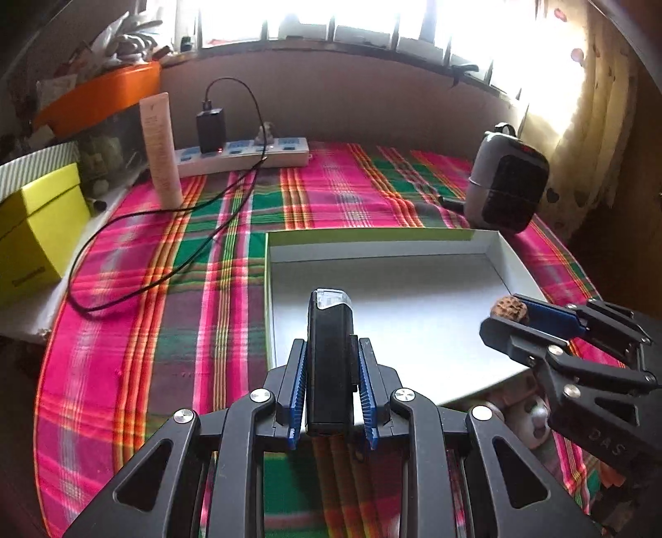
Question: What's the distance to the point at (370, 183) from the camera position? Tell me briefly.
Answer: 0.339 m or so.

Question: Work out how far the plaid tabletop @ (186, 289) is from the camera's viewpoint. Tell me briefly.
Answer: The depth is 0.190 m.

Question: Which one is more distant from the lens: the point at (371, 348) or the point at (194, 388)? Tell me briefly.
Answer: I think the point at (194, 388).

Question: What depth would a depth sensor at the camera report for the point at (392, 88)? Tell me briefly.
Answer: 0.426 m from the camera.

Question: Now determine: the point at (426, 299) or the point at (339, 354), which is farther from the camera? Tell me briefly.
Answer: Probably the point at (426, 299).

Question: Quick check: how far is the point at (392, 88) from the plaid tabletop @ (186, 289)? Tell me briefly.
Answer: Straight line: 0.548 m.

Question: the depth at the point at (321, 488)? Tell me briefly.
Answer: The camera is 0.110 m from the point at (321, 488).

